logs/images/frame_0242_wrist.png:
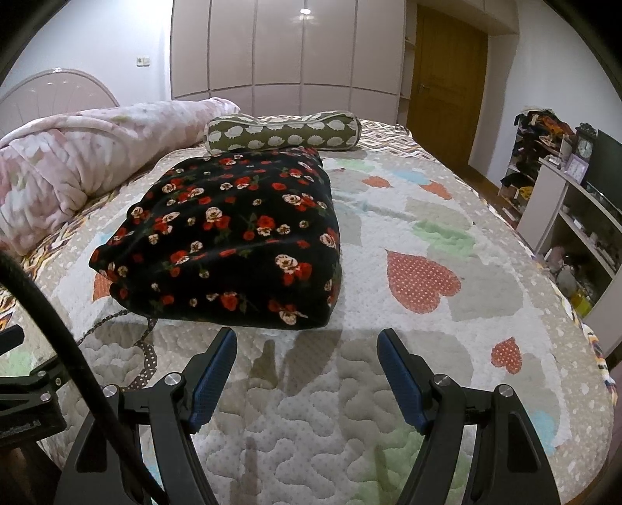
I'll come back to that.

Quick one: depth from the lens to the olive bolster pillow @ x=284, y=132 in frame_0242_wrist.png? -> 53.1 centimeters or so.
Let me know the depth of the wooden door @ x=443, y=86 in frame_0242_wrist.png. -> Somewhere near 181.6 centimeters.
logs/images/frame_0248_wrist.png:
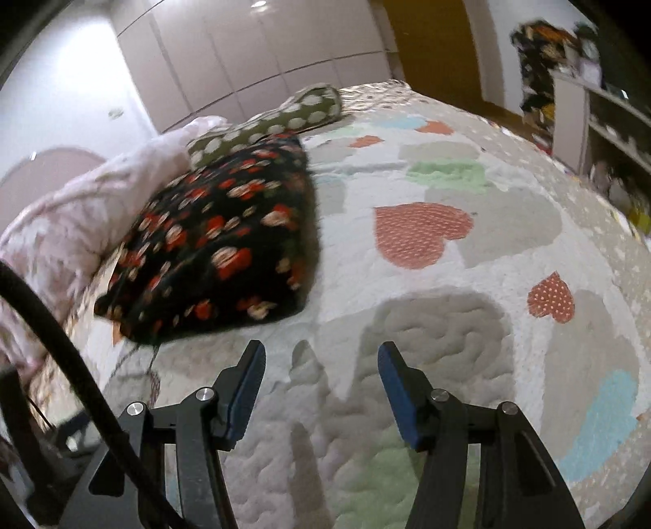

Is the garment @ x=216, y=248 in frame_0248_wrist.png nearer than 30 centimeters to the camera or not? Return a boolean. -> true
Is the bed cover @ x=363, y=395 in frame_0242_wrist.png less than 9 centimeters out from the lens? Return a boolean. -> false
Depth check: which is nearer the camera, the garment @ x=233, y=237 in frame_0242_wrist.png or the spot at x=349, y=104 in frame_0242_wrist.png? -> That's the garment @ x=233, y=237 in frame_0242_wrist.png.
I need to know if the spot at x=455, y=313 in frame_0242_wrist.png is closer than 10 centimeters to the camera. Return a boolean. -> false
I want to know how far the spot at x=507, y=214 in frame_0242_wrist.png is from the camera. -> It's 159.1 centimeters away.
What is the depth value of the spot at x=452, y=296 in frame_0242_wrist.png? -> Somewhere near 22.1 centimeters.
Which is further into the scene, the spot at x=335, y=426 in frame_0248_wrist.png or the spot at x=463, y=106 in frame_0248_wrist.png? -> The spot at x=463, y=106 in frame_0248_wrist.png sits farther back.
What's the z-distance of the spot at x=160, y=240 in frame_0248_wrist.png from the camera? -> Approximately 19.5 centimeters.
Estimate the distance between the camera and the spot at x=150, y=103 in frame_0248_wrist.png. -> About 145.3 centimeters.
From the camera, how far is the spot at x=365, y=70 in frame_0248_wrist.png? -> About 146.9 centimeters from the camera.
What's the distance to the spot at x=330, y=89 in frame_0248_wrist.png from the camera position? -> Roughly 48.1 centimeters from the viewpoint.
